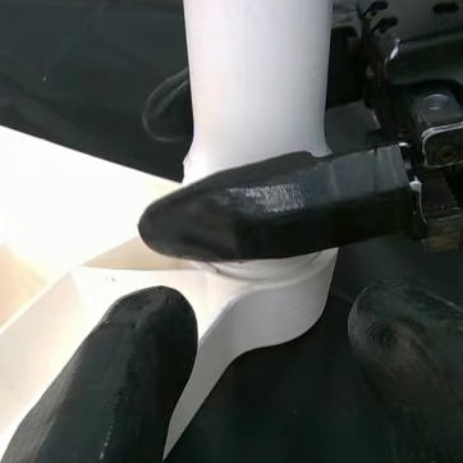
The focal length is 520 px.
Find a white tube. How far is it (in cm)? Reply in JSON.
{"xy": [257, 22], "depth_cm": 11.6}
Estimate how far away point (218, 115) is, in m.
0.131
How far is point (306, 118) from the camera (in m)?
0.131
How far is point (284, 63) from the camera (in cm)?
12.2
